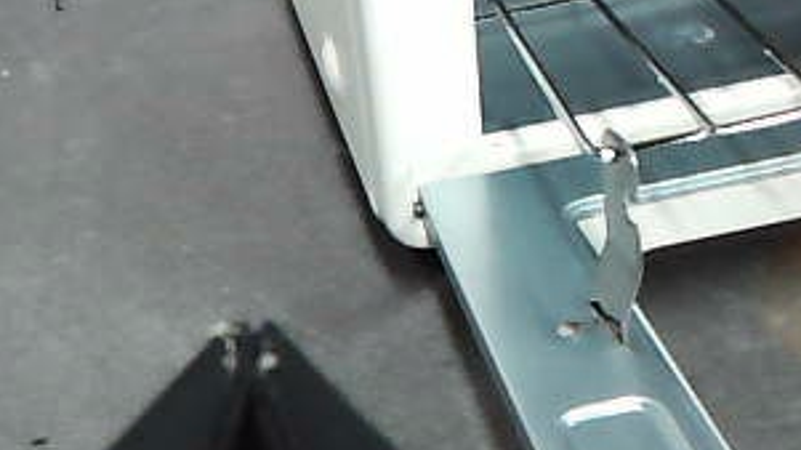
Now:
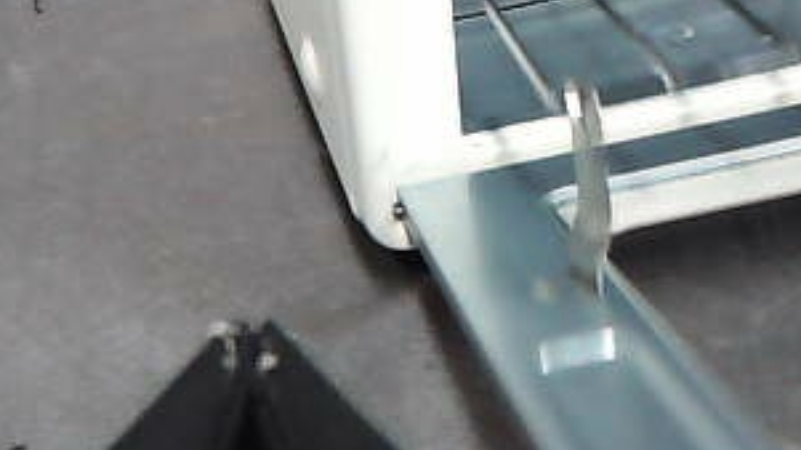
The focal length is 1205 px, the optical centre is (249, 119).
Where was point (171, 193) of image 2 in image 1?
[191, 191]
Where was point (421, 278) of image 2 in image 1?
[440, 278]
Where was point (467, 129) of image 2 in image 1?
[487, 129]
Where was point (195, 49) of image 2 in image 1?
[215, 48]
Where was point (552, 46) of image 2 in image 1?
[571, 47]
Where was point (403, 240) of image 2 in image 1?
[423, 240]
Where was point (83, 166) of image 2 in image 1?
[104, 164]
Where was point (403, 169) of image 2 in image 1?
[423, 168]
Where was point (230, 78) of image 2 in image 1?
[249, 77]
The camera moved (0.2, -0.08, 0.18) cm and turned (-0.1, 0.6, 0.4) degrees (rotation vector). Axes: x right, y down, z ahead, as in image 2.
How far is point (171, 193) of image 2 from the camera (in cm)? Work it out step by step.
Match in image 1: (191, 191)
Lens distortion: small
With the camera's turn undone = (191, 191) rotated by (0.1, -0.6, -0.4) degrees = (179, 189)
Disparity in x = 179 - 171 = 8 px, too small to triangulate
Depth by eye: about 36.3 cm
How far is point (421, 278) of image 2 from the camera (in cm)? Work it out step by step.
Match in image 1: (440, 278)
Lens distortion: small
With the camera's turn undone = (440, 278) rotated by (0.1, -0.6, -0.4) degrees = (428, 274)
Disparity in x = 428 - 421 = 7 px, too small to triangulate
Depth by eye: about 31.4 cm
